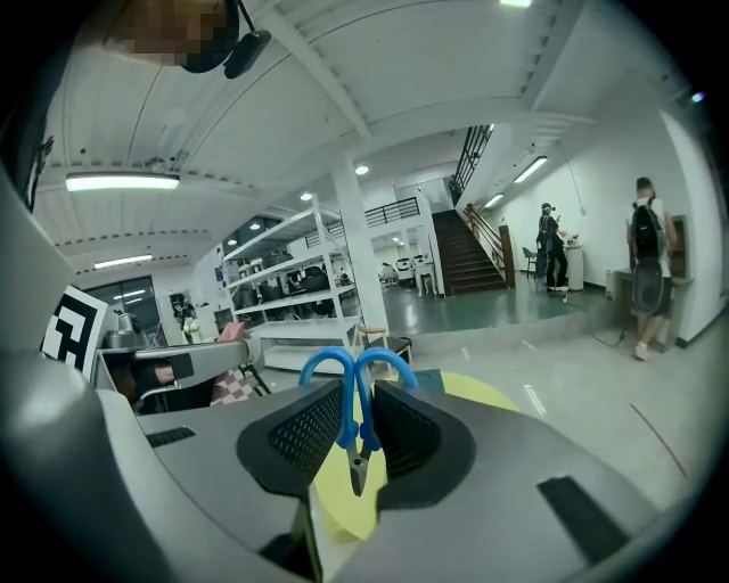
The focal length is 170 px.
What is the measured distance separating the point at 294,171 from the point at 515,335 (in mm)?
3356

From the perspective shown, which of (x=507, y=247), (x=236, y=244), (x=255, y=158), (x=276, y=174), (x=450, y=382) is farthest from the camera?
(x=236, y=244)

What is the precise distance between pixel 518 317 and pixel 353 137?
2859mm

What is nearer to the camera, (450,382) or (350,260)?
(450,382)

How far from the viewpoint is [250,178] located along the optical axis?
5.988 feet

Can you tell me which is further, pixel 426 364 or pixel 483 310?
pixel 483 310

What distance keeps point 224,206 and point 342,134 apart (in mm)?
2062

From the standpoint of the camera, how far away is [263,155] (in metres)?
1.532

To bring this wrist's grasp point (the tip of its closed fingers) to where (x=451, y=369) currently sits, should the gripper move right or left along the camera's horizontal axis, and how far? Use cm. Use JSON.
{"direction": "right", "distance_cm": 92.1}

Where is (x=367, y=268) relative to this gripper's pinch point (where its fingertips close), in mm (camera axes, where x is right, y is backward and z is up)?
(72, -1823, 347)

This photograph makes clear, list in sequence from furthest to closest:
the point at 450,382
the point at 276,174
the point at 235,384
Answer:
1. the point at 276,174
2. the point at 235,384
3. the point at 450,382

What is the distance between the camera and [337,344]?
7.892 feet

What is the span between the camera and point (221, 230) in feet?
8.686

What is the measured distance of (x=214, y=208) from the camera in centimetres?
206.6

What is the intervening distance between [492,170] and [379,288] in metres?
3.336

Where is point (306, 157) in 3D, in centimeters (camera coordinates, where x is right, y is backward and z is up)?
(-70.2, -180.5, 175.4)

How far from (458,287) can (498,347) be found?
1888mm

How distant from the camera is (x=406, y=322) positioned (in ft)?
7.794

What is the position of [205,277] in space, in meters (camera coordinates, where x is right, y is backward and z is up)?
(-4.426, -3.858, 0.476)

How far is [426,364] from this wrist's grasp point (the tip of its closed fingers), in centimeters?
192.8

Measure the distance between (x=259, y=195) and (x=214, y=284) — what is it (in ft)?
11.721

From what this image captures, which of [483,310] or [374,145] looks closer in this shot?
[374,145]

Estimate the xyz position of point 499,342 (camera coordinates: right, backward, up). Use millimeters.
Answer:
(1538, -1573, -539)

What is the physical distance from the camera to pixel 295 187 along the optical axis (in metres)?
2.068

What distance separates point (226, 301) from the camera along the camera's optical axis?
4361mm

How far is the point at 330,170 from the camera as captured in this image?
1.778 meters

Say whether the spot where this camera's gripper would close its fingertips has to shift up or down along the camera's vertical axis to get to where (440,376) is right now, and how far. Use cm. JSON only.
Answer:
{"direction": "down", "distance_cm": 22.1}
